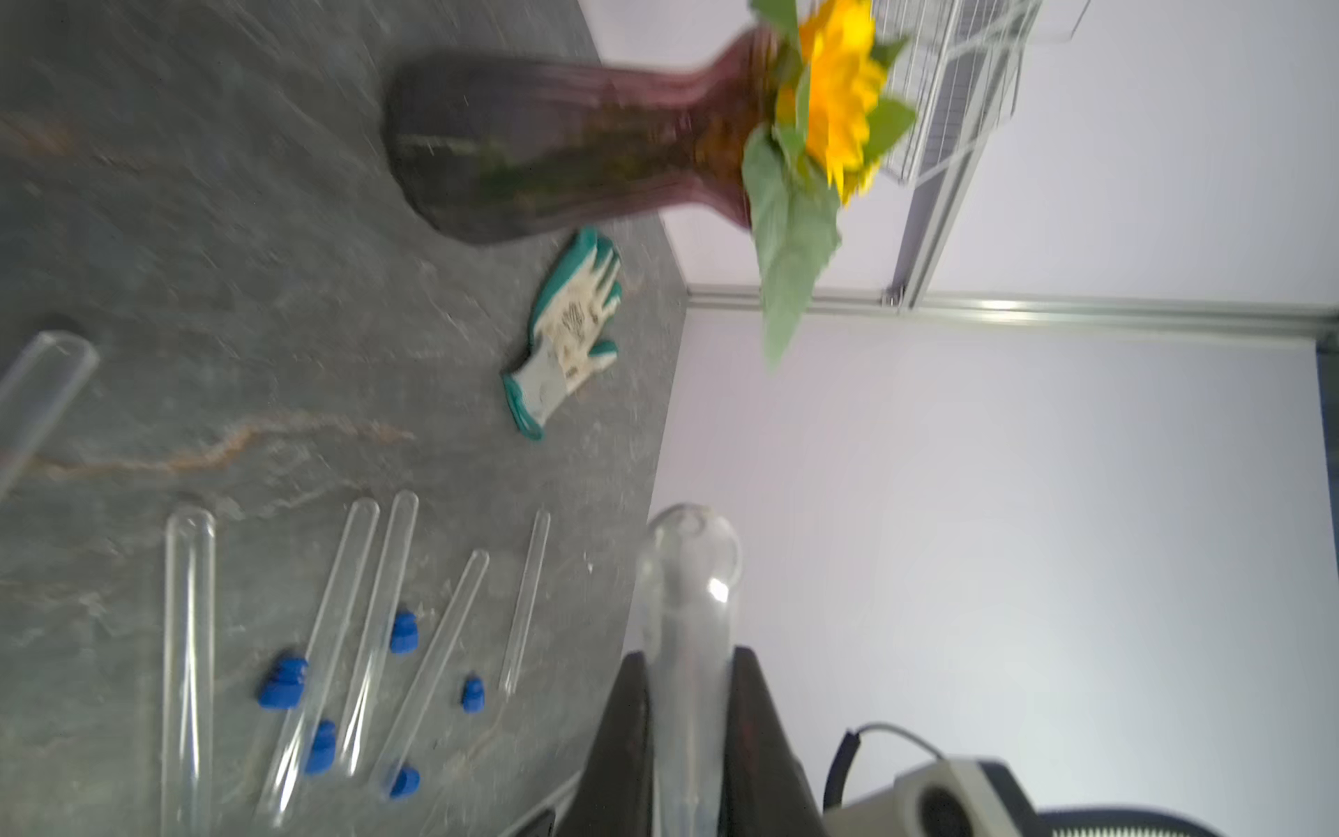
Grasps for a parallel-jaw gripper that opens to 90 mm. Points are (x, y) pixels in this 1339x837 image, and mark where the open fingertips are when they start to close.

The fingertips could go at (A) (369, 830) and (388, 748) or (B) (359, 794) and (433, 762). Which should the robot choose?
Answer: B

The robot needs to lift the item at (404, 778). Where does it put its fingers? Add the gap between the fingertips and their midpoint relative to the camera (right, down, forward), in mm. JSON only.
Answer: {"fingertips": [[390, 810], [409, 744]], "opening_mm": 36, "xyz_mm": [-183, 226, 312]}

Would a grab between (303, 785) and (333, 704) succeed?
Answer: Yes

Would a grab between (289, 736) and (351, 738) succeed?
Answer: Yes

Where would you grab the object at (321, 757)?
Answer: [[287, 749], [345, 739]]

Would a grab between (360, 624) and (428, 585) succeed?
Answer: No

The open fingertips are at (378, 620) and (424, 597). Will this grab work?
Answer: No

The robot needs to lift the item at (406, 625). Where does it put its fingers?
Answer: [[372, 645], [419, 619]]

